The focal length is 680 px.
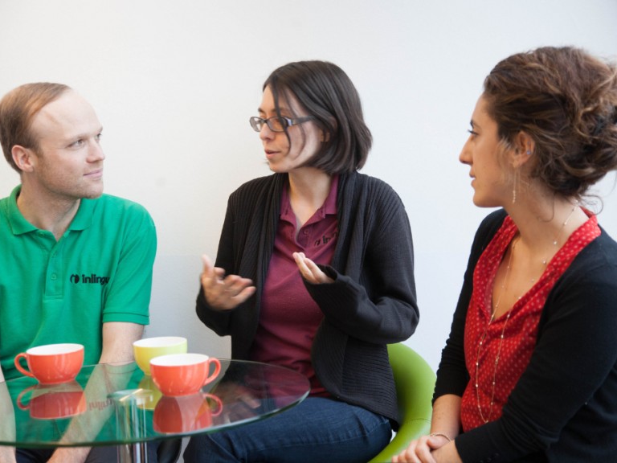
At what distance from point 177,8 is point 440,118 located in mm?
957

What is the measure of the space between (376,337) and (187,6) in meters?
1.27

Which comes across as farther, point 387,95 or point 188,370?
point 387,95

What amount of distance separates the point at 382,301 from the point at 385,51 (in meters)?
0.91

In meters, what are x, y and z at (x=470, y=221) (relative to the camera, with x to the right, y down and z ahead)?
(0.56, -0.03, 2.33)

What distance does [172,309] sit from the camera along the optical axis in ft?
7.67

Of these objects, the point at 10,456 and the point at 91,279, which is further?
the point at 91,279

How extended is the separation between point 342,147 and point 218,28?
0.69 metres

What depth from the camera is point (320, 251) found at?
1.91 m

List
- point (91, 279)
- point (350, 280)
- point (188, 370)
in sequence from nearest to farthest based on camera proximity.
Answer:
point (188, 370) < point (350, 280) < point (91, 279)

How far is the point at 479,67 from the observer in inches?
89.8

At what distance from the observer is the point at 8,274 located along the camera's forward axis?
1.98 metres

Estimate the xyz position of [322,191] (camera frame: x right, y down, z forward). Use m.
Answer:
(0.04, -0.12, 1.98)

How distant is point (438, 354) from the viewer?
2.36 metres

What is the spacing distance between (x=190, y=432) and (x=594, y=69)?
3.27 feet

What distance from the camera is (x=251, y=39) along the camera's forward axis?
2264mm

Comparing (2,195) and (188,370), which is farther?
(2,195)

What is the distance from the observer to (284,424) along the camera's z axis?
169 centimetres

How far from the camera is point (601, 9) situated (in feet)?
7.43

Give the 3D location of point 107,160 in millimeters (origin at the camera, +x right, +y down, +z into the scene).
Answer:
(-684, -242, 2299)

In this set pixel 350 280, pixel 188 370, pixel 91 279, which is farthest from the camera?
pixel 91 279

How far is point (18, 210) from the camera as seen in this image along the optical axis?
200cm

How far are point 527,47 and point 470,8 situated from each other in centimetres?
23
